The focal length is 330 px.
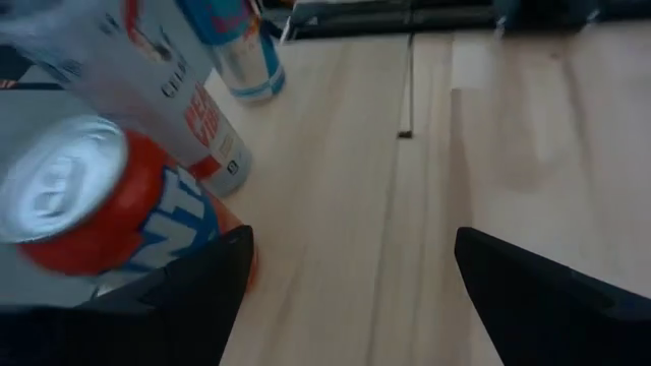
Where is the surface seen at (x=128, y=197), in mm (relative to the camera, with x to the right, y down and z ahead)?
(-73, 4, 121)

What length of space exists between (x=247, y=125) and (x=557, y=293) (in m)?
0.26

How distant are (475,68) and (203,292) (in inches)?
19.05

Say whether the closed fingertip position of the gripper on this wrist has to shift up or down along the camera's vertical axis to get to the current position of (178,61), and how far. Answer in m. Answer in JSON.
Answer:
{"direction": "up", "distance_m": 0.086}

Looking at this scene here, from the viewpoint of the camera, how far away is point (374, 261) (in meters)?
0.20

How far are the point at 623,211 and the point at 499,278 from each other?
34.3 cm

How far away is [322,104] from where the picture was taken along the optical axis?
0.28 m

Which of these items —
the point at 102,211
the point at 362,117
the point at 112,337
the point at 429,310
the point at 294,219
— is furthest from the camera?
the point at 429,310

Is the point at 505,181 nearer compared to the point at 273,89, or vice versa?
the point at 273,89

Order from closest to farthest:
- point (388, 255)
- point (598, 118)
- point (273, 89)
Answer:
point (273, 89) → point (388, 255) → point (598, 118)

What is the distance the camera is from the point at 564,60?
427 millimetres

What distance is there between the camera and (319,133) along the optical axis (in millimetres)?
264

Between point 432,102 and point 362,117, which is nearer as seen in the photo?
point 362,117

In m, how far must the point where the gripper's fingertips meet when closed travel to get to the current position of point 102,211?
0.09

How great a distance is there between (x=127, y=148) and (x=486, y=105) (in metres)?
0.42

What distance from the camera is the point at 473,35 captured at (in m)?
0.49

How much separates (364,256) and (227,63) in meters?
0.18

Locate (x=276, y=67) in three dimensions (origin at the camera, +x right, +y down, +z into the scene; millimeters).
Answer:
(-44, -103, 284)

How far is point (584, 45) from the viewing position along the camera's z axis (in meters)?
0.43

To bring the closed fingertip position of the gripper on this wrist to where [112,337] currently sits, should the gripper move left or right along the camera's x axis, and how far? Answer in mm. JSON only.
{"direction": "left", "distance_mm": 41}

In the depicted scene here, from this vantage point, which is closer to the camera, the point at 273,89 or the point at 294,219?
the point at 294,219

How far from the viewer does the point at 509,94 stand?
0.42m

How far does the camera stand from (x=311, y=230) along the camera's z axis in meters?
0.22

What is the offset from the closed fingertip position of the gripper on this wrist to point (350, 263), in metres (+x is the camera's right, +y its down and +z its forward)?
(0.004, 0.029, 0.097)

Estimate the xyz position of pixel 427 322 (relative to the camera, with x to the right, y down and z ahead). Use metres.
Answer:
(0.095, 0.129, 0.311)

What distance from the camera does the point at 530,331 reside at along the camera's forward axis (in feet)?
0.24

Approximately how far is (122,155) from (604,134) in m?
0.46
